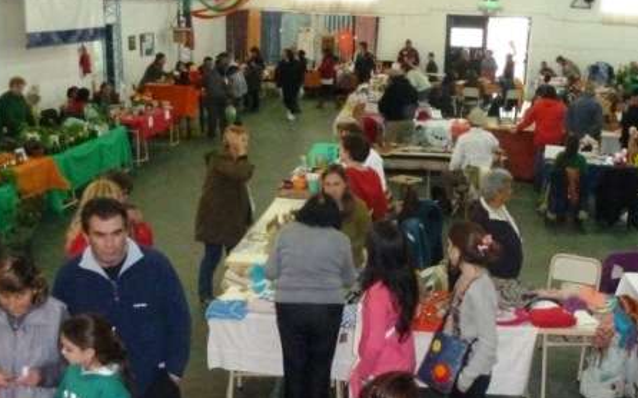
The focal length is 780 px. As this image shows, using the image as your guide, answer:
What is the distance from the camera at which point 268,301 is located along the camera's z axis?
4.43m

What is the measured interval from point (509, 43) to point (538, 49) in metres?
0.69

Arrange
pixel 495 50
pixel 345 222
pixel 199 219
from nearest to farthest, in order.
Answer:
pixel 345 222 < pixel 199 219 < pixel 495 50

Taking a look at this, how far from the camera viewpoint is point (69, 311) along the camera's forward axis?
3.09 meters

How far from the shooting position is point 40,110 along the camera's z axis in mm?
10847

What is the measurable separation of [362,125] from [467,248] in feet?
19.3

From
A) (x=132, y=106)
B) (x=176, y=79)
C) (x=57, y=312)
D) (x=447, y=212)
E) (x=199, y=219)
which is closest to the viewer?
(x=57, y=312)

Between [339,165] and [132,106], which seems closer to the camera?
[339,165]

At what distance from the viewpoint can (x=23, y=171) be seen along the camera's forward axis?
791 cm

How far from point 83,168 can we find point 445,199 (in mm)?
4146

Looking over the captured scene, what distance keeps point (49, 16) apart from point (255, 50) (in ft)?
23.6

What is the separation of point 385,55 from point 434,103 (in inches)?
214

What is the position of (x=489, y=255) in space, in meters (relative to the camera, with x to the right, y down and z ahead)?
(0.70, 0.23, 3.15)

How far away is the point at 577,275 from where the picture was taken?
5.18 m

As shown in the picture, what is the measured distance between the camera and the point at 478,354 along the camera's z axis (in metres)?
3.16

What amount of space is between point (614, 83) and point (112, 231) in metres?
15.9

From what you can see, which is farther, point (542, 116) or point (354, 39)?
point (354, 39)

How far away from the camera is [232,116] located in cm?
1081

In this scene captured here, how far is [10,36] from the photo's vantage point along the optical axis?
10116mm

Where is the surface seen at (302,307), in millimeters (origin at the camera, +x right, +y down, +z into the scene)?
(-78, 533, 3869)

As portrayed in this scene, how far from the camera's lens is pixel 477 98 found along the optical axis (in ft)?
49.2

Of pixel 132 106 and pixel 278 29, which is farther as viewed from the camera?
pixel 278 29

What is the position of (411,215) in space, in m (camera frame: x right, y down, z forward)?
(0.66, 0.12, 5.53)
